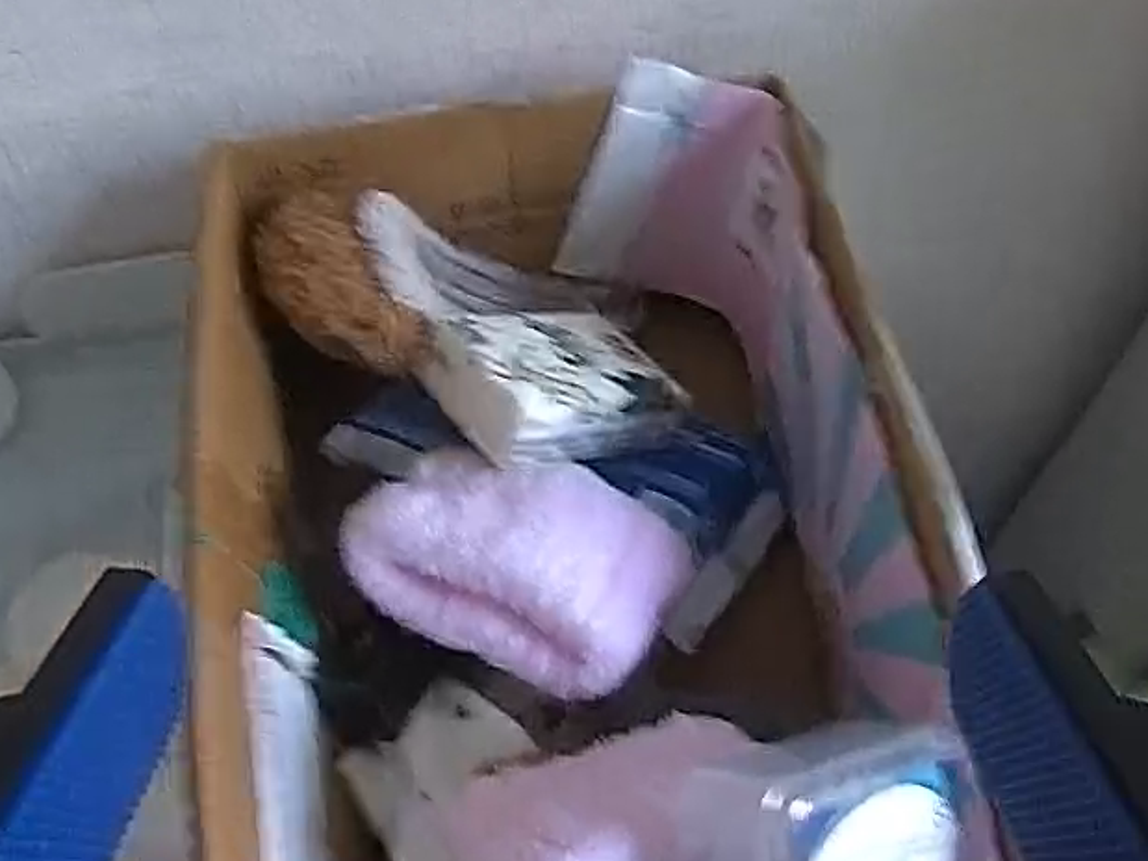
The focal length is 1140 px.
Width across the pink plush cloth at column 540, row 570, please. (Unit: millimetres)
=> The pink plush cloth at column 540, row 570: about 51mm.
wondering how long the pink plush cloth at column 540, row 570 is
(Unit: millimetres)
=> Roughly 77mm.
